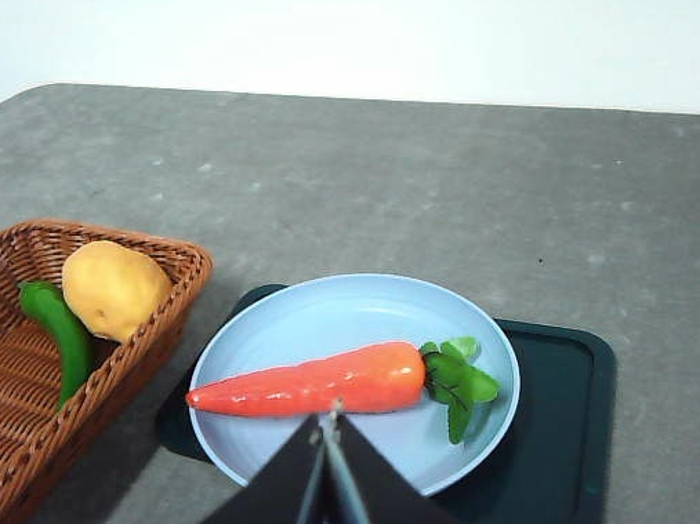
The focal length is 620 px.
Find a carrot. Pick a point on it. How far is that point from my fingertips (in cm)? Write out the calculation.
Where the fingertips would meet: pixel (330, 459), depth ≈ 12.3 cm
Carrot: pixel (377, 377), depth ≈ 35.8 cm
Ahead = object depth - fingertip depth = 35.8 - 12.3 = 23.5 cm
Right of the fingertips ≈ 2.9 cm
Down from the fingertips ≈ 0.9 cm
Straight-line distance = √(ahead² + right² + down²) = √(23.5² + 2.9² + 0.9²) = 23.7 cm
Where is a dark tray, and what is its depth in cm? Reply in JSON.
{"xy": [537, 494], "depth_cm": 33.2}
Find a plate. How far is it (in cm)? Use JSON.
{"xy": [322, 317], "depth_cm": 44.5}
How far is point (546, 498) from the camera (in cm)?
32.9
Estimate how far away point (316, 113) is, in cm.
76.4
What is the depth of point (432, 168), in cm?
62.4
